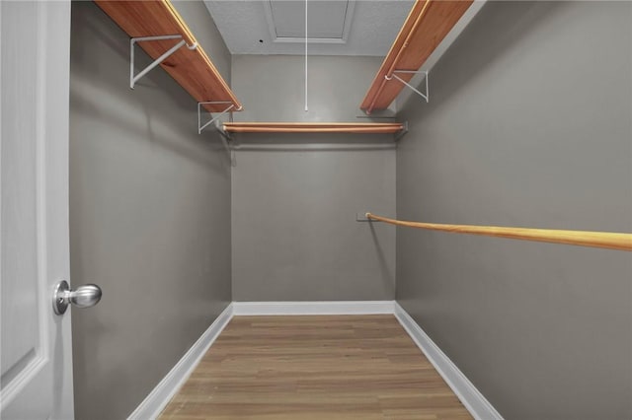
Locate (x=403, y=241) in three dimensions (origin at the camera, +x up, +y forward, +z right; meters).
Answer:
(-0.26, 2.37, 0.74)

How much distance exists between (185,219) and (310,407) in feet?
3.98

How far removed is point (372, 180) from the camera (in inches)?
102

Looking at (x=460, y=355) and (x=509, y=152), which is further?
(x=460, y=355)

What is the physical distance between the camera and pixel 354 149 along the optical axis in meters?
2.56

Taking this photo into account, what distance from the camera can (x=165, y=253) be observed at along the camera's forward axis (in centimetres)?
141

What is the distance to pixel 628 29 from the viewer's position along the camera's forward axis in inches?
27.1

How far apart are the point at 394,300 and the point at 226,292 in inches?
59.4

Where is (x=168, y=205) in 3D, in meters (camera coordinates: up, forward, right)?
(0.02, 1.45, -0.77)

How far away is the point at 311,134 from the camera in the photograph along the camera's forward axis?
2529mm

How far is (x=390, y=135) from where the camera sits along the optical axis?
255 cm

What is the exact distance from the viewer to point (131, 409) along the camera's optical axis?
3.76ft

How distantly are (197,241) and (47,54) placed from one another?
145cm

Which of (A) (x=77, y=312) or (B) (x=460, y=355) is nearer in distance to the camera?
(A) (x=77, y=312)

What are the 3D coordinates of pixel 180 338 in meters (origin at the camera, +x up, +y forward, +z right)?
(-0.73, 1.57, -0.76)

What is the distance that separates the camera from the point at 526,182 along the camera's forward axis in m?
1.00

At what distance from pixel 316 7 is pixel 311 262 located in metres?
2.00

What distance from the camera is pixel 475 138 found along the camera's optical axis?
4.35 feet

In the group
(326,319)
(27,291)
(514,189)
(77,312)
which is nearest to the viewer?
(27,291)

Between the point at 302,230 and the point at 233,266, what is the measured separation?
713mm

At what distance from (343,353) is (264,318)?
0.88m

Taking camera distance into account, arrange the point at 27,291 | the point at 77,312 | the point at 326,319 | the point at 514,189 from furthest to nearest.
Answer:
the point at 326,319 → the point at 514,189 → the point at 77,312 → the point at 27,291

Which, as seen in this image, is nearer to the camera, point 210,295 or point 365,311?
point 210,295
